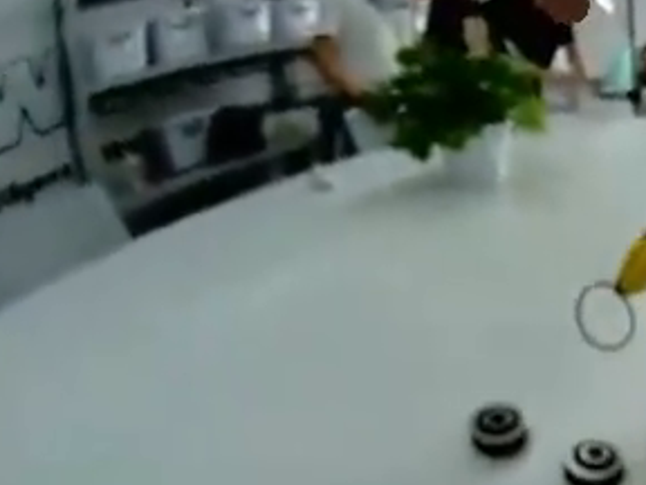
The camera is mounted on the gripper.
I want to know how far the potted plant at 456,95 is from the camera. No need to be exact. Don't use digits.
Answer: eighty-five centimetres
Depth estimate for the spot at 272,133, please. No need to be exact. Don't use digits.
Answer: two hundred sixty-one centimetres
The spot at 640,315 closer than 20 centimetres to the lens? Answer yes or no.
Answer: no
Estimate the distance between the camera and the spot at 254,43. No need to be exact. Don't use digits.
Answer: two hundred twenty-six centimetres
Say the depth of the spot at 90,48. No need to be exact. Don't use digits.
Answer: one hundred eighty-two centimetres
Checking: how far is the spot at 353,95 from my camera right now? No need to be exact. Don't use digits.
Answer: one hundred fifty-nine centimetres
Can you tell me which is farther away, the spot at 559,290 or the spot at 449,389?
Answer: the spot at 559,290
